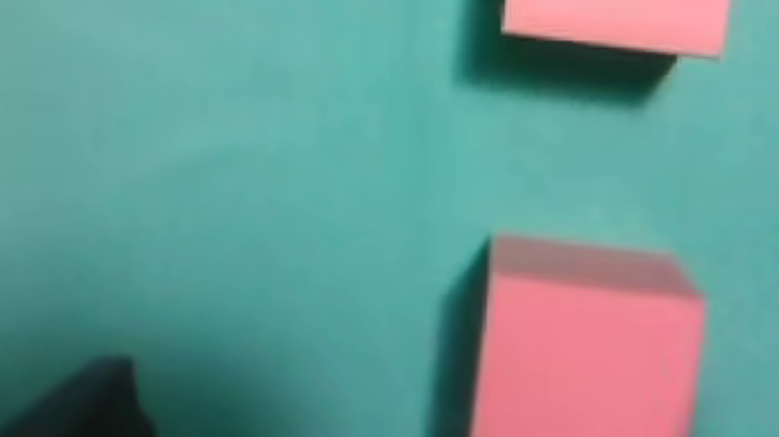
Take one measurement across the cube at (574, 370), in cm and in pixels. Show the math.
Actual size ≈ 3.0 cm
Edge pixels: (479, 359), (693, 385)
Apparent size = √((693 - 479)² + (385 - 359)²) = 216 px
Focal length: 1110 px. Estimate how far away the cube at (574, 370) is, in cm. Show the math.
Distance = focal length · actual size / apparent size = 1110 · 3.0 / 216 = 15.4 cm
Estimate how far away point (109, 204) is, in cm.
18.1
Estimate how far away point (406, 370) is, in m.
0.185
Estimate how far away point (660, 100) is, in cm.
18.0
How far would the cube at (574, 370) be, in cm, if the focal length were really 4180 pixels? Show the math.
Distance = focal length · actual size / apparent size = 4180 · 3.0 / 216 = 58.1 cm
